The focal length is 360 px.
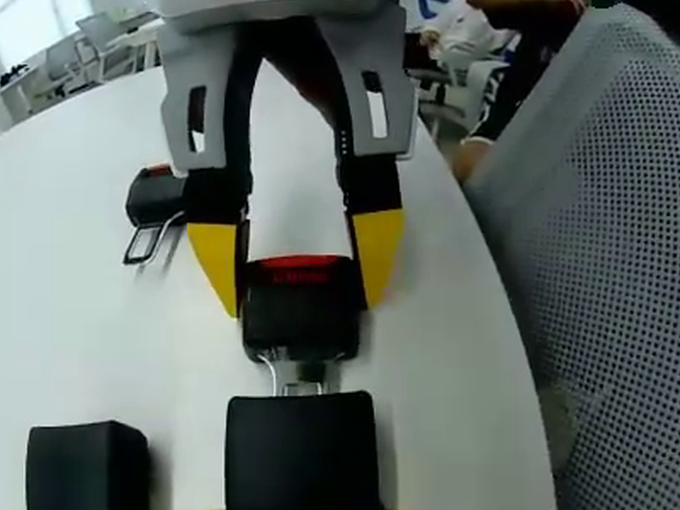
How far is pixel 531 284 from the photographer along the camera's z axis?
0.21 metres

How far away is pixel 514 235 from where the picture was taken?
227 millimetres

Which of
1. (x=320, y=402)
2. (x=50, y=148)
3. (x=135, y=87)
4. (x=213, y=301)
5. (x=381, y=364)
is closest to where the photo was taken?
(x=320, y=402)

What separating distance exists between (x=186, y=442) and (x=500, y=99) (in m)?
0.92

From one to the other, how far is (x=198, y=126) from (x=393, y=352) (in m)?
0.14

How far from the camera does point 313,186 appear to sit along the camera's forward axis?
241 millimetres

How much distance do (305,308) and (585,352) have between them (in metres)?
0.15

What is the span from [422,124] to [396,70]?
19.2 cm

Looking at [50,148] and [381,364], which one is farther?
[50,148]

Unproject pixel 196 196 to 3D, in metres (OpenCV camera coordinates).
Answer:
(-0.062, -0.028, 0.150)

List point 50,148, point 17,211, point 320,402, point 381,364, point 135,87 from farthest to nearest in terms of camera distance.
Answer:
point 135,87 > point 50,148 > point 17,211 > point 381,364 > point 320,402

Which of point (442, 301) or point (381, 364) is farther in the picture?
point (442, 301)

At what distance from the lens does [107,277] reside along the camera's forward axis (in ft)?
0.62

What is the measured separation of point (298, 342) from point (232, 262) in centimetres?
4.8

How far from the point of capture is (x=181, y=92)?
0.14 meters

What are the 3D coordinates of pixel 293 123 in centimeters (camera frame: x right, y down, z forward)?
(-3.8, -12.0, 30.8)

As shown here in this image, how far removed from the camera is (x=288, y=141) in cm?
28.4

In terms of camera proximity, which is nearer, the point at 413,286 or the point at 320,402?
the point at 320,402

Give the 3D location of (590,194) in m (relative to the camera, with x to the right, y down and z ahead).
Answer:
(0.143, -0.044, 0.170)

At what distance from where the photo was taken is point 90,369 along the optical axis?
14.6cm

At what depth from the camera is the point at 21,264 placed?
0.657ft

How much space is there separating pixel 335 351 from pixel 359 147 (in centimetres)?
8.6

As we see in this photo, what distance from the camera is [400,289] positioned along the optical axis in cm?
18.4
